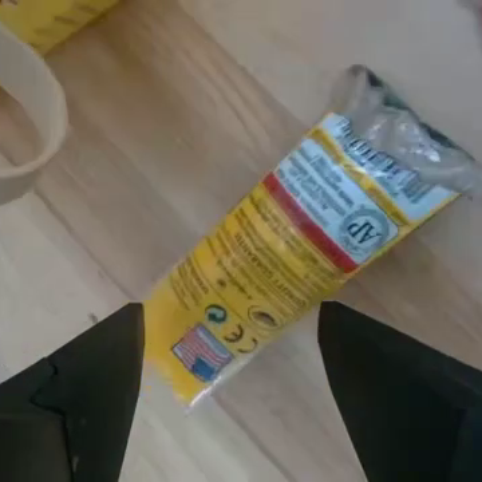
**Starting from the current fingertip position, how should the arm move in the gripper frame to reach the packet seen at <374, 173>?
(A) 2.8 cm left, 3.8 cm up, 0.4 cm back
(B) 2.8 cm right, 3.8 cm up, 0.4 cm back
(C) 2.8 cm right, 3.8 cm down, 0.4 cm back
(D) 2.8 cm left, 3.8 cm down, 0.4 cm back**
(B) 2.8 cm right, 3.8 cm up, 0.4 cm back

